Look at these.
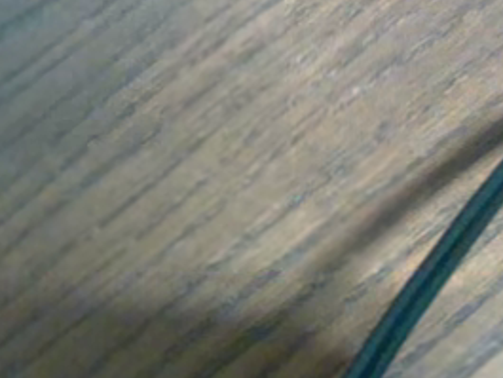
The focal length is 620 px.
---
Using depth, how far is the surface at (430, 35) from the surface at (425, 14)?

0.2 inches

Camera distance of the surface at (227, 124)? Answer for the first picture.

4.8 inches

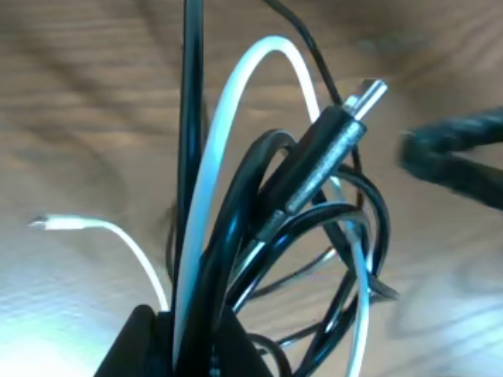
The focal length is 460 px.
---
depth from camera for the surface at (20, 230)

11.0 inches

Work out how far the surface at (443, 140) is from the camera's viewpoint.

6.2 inches

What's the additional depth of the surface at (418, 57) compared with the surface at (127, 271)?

5.8 inches

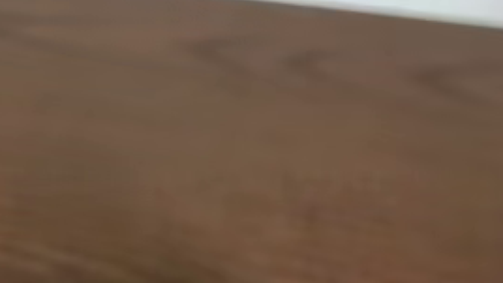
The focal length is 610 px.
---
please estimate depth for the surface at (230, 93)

19.9 inches

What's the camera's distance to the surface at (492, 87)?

22.2 inches

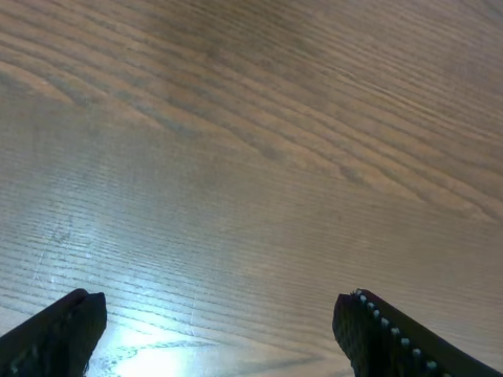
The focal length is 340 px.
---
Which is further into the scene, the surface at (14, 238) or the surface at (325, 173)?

the surface at (325, 173)

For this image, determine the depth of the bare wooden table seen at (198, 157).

11.5 inches

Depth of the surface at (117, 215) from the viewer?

10.9 inches

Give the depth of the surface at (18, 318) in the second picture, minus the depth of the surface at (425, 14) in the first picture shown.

5.8 inches

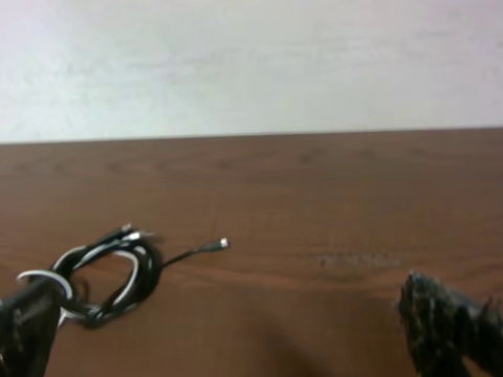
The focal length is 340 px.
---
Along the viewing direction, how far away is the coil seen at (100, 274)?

14.8 inches

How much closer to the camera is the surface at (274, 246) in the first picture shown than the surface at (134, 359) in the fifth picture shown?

7.0 inches

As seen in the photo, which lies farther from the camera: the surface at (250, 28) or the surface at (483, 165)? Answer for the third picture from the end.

the surface at (250, 28)

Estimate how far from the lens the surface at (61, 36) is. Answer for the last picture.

22.2 inches

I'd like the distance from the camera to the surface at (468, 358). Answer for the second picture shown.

19.3 inches

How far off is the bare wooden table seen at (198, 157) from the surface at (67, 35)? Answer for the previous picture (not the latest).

5.4 inches

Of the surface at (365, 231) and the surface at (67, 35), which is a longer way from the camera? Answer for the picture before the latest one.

the surface at (365, 231)

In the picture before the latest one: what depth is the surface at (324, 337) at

13.9 inches

